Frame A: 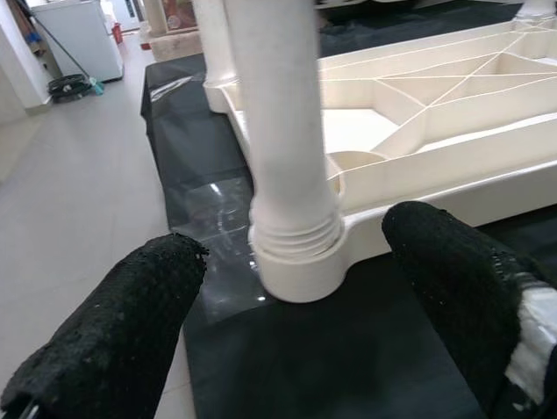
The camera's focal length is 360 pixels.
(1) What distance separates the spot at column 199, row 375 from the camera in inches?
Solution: 7.1 in.
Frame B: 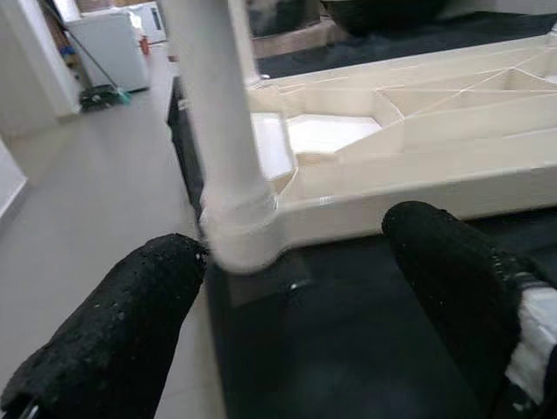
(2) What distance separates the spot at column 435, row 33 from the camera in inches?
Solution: 30.7 in.
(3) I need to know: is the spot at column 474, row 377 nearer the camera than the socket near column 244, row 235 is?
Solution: Yes.
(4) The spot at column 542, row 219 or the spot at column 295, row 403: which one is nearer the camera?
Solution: The spot at column 295, row 403.
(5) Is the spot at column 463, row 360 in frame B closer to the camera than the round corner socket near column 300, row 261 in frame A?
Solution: Yes.
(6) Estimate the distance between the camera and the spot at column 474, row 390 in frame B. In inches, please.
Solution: 2.8 in.
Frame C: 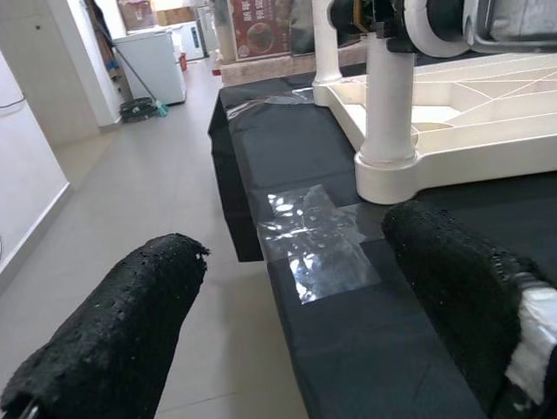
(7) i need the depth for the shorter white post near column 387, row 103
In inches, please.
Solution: 11.2 in.
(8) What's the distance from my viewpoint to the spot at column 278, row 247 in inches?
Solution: 11.3 in.
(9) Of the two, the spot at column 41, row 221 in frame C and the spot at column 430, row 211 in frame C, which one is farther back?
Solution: The spot at column 41, row 221 in frame C.
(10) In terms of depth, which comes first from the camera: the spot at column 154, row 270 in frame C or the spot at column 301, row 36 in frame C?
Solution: The spot at column 154, row 270 in frame C.
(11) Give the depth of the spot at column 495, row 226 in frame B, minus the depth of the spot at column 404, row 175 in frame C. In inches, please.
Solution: -2.5 in.
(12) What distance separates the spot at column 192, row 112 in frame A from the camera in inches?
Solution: 19.2 in.
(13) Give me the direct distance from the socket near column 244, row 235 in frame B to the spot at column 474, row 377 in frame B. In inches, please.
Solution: 6.7 in.
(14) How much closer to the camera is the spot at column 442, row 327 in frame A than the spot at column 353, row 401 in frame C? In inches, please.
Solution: 3.6 in.
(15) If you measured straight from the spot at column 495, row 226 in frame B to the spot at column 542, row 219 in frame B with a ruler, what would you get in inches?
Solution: 1.2 in.
